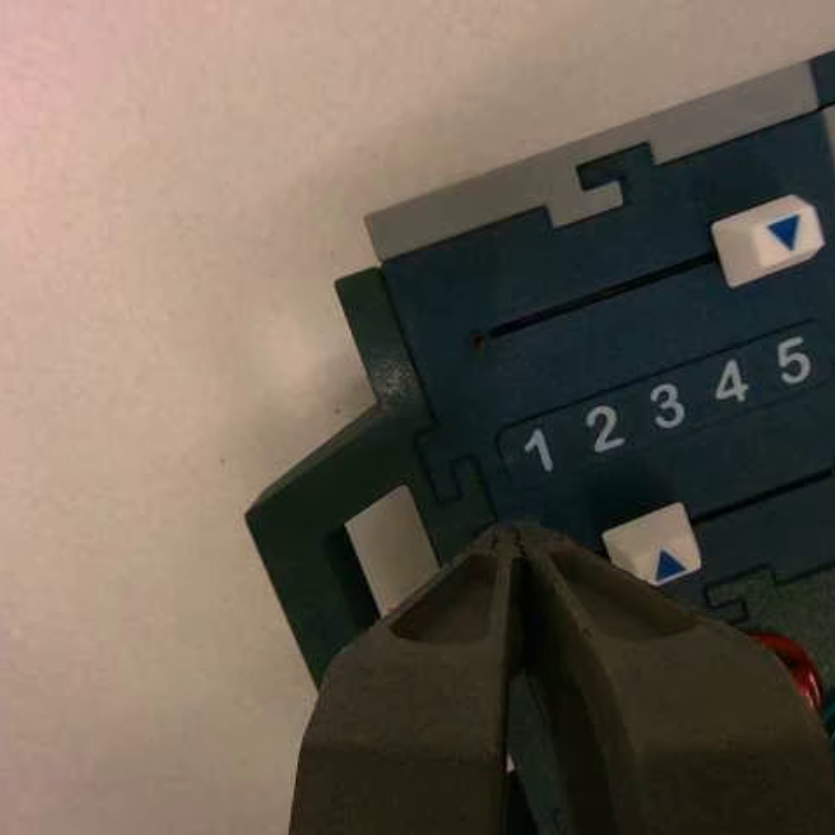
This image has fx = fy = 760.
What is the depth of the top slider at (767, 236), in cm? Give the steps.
True span: about 1.4 cm
Endpoints: (756, 206), (780, 269)
Span in pixels = sqrt((780 - 756)^2 + (269 - 206)^2) = 67 px
Depth = focal length * true span / span in pixels = 760 * 1.4 / 67 = 15.9 cm
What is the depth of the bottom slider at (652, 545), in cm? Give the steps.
True span: about 1.4 cm
Endpoints: (641, 517), (666, 582)
Span in pixels = sqrt((666 - 641)^2 + (582 - 517)^2) = 70 px
Depth = focal length * true span / span in pixels = 760 * 1.4 / 70 = 15.2 cm
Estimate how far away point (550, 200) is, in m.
0.16
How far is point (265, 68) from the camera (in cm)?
22.9
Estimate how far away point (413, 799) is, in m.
0.07
